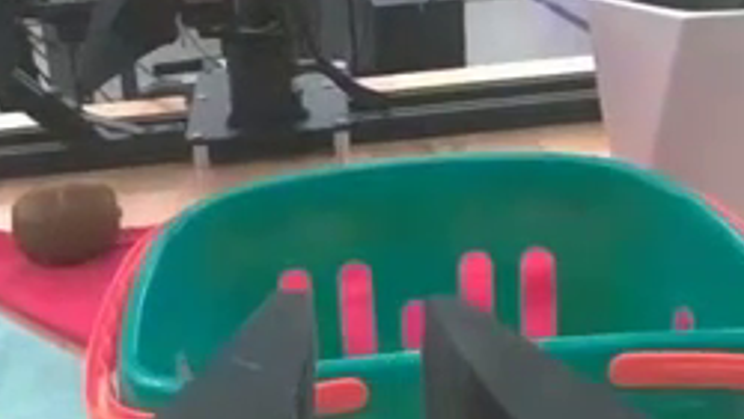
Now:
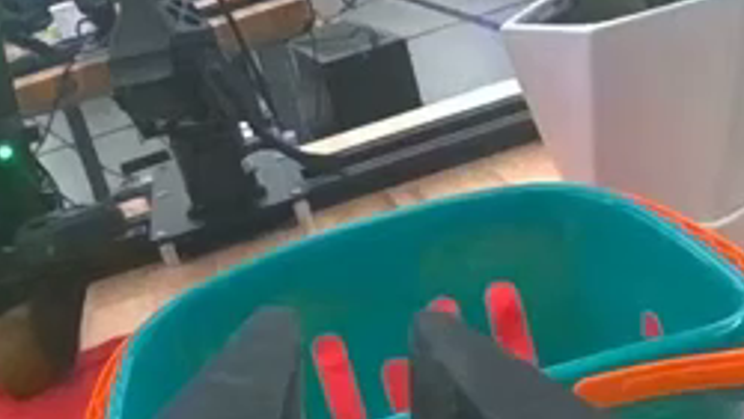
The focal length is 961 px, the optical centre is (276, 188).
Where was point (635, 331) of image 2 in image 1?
[666, 323]
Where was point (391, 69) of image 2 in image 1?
[443, 26]
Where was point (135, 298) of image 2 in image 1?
[159, 192]
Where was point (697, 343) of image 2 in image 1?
[741, 343]
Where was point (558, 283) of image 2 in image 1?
[597, 262]
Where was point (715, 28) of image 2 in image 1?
out of view
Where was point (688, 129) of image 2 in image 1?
out of view
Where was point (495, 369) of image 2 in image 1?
on the gripper
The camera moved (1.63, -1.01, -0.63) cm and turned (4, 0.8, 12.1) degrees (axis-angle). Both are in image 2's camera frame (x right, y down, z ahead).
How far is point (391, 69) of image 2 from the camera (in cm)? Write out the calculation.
Match in image 1: (443, 26)
Lens distortion: small
Corrected for the turn = (443, 26) rotated by (-4, -0.8, -12.1) degrees = (397, 65)
Parallax in x = 397 - 391 = 6 px, too small to triangulate
Depth ≈ 243.3 cm
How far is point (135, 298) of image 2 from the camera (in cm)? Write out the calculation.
Match in image 1: (159, 192)
Lens distortion: small
Corrected for the turn = (159, 192) rotated by (-4, -0.8, -12.1) degrees = (156, 285)
Parallax in x = 156 - 135 = 21 px
Pixels from centre = 156 - 276 = -120 px
Depth = (focal length × move right - pixels from centre × move ahead) / parallax = (961 × 1.63 - (-120) × (-0.63)) / 21 = (1566.43 - 75.6) / 21 = 1490.83 / 21 = 71.0 cm
